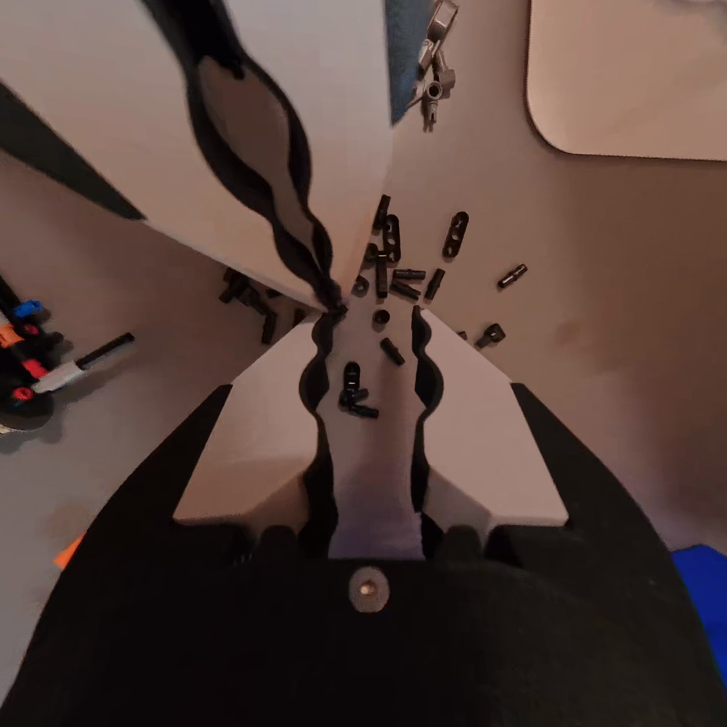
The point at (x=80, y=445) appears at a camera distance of 17.7 centimetres.
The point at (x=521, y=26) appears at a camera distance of 16.1 centimetres.
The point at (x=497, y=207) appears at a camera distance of 17.8 centimetres.
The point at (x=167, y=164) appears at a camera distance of 6.6 centimetres.
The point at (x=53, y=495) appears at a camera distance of 18.1 centimetres.
